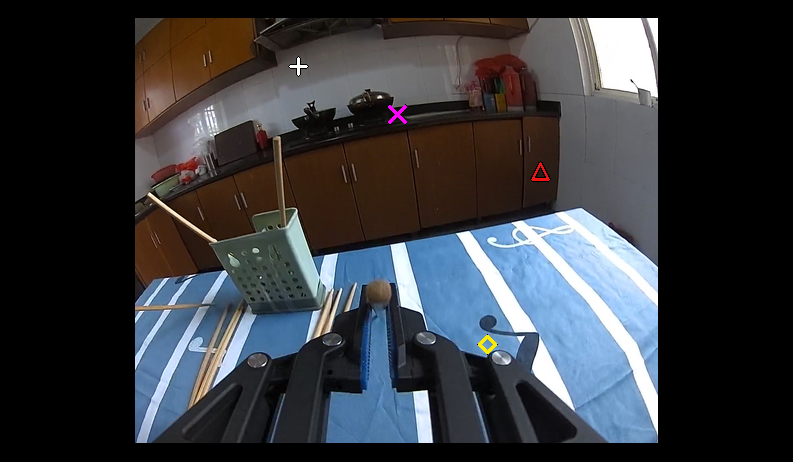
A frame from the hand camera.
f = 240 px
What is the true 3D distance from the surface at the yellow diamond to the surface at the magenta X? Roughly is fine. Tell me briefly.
1.9 metres

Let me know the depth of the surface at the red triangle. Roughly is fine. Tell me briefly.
Close to 1.5 metres.

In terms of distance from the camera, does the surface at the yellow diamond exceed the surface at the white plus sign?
No.

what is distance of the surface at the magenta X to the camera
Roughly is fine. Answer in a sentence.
I'd estimate 1.8 metres.

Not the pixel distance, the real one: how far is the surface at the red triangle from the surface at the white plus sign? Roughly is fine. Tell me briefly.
Roughly 2.0 metres in a straight line.

